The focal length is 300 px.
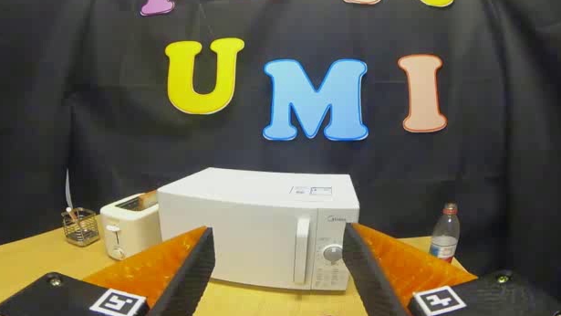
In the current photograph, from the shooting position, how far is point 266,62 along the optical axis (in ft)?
3.170

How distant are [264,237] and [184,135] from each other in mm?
619

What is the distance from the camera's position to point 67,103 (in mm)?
985

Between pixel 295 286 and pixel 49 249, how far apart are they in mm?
655

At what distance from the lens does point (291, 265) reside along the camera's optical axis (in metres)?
0.555

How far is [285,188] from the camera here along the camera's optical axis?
2.180 feet

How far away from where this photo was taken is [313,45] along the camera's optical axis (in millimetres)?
946

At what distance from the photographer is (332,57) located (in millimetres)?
941

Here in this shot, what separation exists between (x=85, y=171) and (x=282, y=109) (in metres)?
0.859

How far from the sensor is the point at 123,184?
3.458 feet

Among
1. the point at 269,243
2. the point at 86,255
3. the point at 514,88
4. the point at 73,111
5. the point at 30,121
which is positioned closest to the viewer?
the point at 269,243

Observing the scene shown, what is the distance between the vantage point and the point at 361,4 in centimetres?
91.6

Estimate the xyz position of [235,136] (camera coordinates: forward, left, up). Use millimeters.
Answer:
(1000, 151, 81)

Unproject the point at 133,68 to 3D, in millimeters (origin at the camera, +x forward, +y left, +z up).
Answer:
(1020, 579, 377)

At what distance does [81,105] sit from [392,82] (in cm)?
121.1

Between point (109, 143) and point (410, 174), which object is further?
point (109, 143)

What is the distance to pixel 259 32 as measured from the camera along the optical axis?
3.158 feet

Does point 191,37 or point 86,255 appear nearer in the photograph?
point 86,255

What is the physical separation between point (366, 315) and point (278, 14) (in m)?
1.059

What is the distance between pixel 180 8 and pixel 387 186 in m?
1.082

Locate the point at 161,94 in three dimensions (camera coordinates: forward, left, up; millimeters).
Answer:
(1017, 443, 255)

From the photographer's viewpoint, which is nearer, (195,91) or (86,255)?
(86,255)

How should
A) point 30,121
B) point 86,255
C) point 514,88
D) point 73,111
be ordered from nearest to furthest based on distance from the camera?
point 86,255
point 514,88
point 30,121
point 73,111
